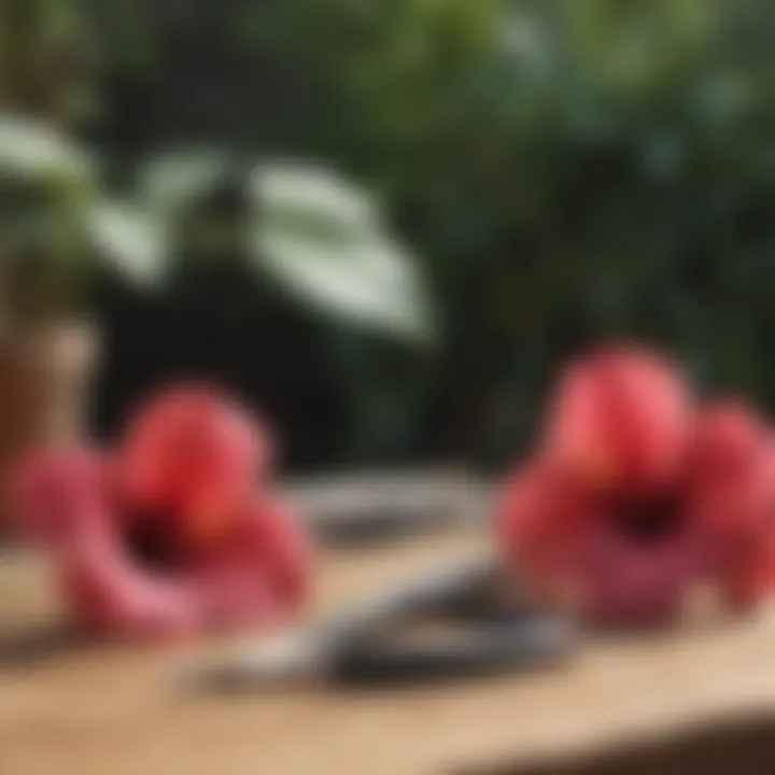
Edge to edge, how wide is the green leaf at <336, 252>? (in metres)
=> about 0.06 m
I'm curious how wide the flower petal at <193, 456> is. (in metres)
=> about 0.06 m
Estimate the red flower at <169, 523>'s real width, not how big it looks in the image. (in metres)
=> about 0.12 m
